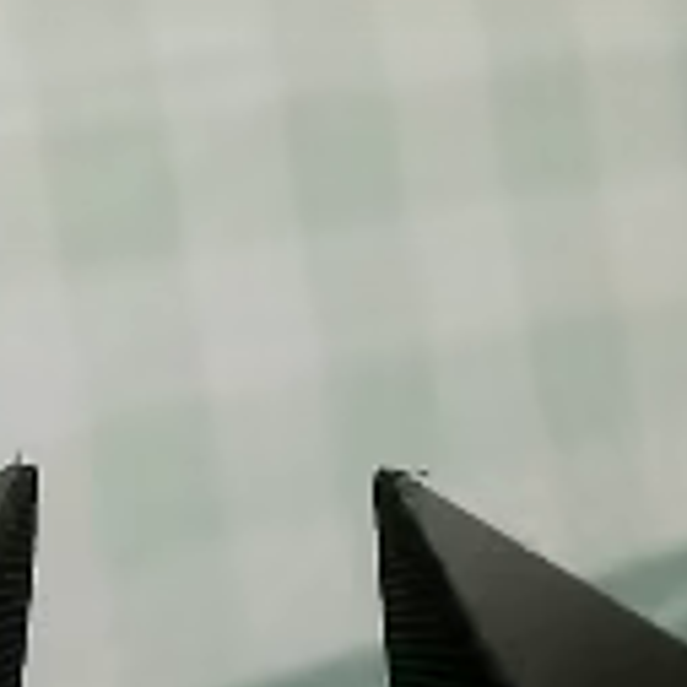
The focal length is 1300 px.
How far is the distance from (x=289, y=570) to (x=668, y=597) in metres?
0.145

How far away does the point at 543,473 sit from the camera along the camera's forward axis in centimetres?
44.0

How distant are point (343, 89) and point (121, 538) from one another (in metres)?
0.157

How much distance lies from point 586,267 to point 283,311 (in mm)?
116

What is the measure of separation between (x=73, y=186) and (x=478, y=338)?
0.143m

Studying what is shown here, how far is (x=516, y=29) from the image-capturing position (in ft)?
1.467

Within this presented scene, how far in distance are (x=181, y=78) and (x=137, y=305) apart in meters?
0.071

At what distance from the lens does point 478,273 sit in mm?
434

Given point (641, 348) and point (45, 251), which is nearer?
point (45, 251)

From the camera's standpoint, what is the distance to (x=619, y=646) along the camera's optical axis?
0.089 m

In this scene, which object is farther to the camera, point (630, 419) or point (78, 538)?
point (630, 419)

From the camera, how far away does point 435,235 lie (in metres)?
0.427

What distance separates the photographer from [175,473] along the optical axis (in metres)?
0.380

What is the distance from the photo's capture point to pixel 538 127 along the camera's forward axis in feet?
1.471

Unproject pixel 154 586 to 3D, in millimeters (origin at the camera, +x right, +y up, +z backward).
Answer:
(-55, -70, -374)

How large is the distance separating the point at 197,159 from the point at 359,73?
0.211 feet

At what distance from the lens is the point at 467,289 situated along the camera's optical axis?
0.431m

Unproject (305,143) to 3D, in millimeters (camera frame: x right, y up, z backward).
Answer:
(-12, 63, -407)

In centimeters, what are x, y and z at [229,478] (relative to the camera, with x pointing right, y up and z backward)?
(-3.4, -4.0, -38.8)

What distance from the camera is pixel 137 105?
1.254ft
